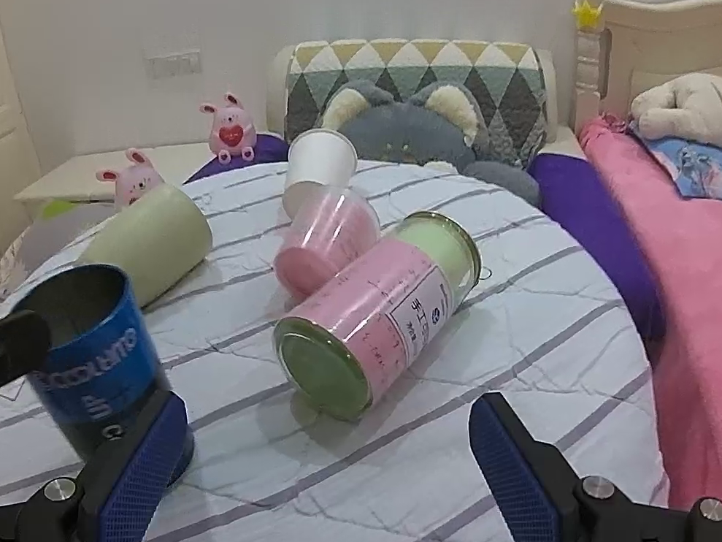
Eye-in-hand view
Question: Not the length, the width: how wide is the pink canister at (343, 347) (m)?
Answer: 0.06 m

Question: Let me check the distance from the blue can at (104, 369) to the pink cup at (335, 225). Report lengths in m.
Answer: Looks like 0.19 m.

Question: The pink canister at (343, 347) is how far from the camera (m)?
Answer: Approximately 0.20 m.

